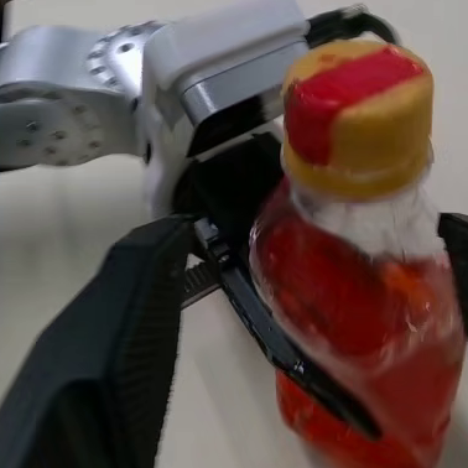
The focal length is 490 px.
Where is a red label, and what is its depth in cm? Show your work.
Position in the image: (316, 99)
Endpoints: (289, 143), (390, 47)
Size in pixels = √((390 - 289)² + (143 - 47)²) = 139 px
Physical size ≈ 2.7 cm
Depth = focal length · physical size / size in pixels = 490 · 2.7 / 139 = 9.5 cm
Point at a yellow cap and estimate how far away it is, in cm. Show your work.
Position in the image: (357, 95)
Endpoints: (285, 120), (431, 120)
Size in pixels = 431 - 285 = 146 px
Physical size ≈ 2.7 cm
Depth = focal length · physical size / size in pixels = 490 · 2.7 / 146 = 9.1 cm
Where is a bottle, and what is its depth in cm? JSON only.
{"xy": [370, 320], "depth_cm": 11.3}
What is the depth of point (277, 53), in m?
0.140
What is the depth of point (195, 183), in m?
0.174
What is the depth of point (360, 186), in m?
0.092
